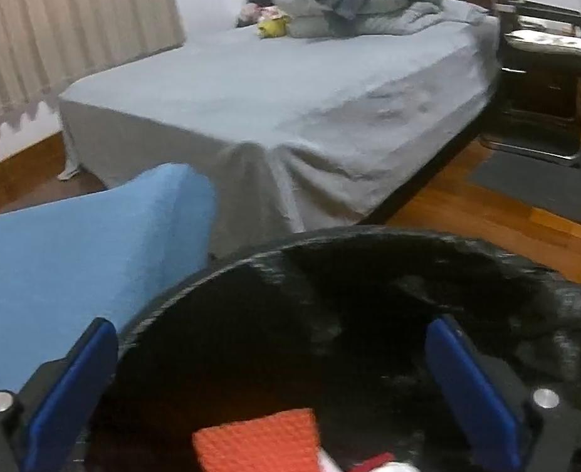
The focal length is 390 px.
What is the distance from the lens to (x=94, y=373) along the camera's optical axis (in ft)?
0.30

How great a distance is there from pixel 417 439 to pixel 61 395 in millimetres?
315

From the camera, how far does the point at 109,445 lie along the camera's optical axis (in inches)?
7.81

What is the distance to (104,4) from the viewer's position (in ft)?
6.66

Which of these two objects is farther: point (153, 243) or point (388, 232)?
point (153, 243)

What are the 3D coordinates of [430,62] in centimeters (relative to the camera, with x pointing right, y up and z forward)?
(47.3, 56.8, 113.1)

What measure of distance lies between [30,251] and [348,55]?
44.63 inches

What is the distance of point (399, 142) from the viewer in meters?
1.05

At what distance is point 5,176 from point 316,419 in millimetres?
2578

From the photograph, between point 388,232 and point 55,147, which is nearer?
point 388,232

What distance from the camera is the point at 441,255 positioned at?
0.29 meters

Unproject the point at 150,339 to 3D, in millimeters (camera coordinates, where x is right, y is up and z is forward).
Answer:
(-102, -77, 263)

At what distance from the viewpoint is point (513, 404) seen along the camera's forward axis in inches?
2.70

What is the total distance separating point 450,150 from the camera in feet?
4.76

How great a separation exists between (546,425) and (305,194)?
30.09 inches

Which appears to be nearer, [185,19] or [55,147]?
[55,147]

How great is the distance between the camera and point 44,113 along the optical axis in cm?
208.1

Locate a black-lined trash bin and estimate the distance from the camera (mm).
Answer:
[397, 246], 305 mm
